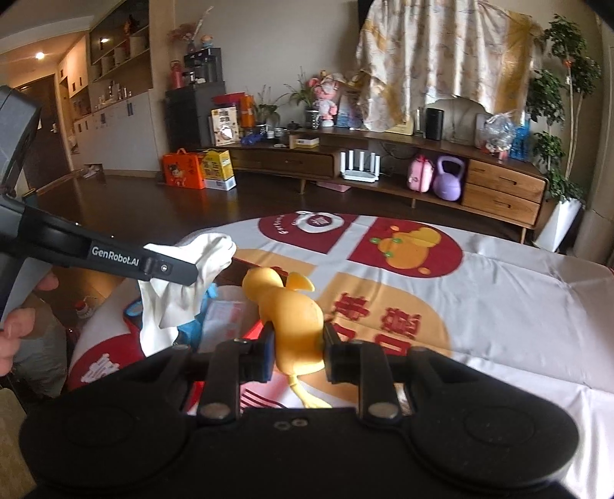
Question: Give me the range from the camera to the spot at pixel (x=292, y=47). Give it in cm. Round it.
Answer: approx. 171 cm

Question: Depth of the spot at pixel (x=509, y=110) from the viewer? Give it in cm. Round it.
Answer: approx. 118 cm

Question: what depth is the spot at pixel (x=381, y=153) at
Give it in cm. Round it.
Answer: approx. 185 cm

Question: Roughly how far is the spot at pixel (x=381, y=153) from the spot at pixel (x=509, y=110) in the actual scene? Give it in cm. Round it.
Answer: approx. 97 cm

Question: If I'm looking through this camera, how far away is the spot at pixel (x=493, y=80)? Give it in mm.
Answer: approx. 1159 mm

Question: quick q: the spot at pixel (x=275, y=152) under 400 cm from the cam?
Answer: yes

